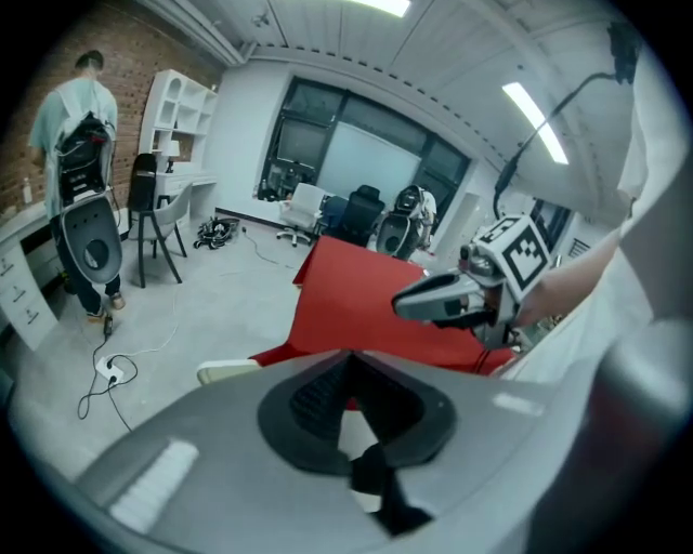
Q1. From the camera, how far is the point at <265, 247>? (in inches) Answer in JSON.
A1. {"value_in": 79.1}

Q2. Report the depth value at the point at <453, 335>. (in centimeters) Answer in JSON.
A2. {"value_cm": 41.7}

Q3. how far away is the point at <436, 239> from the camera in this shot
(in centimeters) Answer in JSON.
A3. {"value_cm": 325.6}

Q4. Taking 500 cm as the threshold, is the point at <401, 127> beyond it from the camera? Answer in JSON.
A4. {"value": false}

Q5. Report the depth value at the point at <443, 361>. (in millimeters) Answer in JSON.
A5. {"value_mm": 319}

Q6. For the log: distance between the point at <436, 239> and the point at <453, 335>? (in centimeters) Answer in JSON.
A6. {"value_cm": 337.6}

